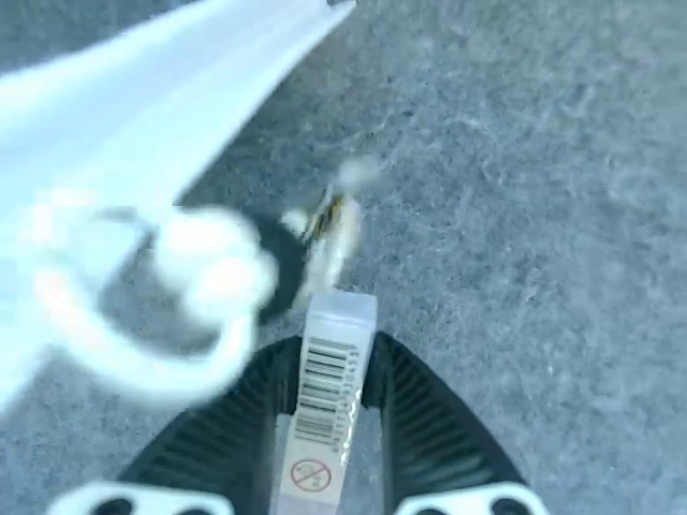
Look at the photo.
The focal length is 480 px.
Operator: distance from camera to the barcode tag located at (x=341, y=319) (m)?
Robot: 0.118 meters
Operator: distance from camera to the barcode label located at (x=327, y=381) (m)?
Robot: 0.123 meters
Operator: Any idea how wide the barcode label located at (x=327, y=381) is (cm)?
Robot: 1.3 centimeters
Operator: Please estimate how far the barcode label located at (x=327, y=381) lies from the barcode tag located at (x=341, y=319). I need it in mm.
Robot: 17 millimeters
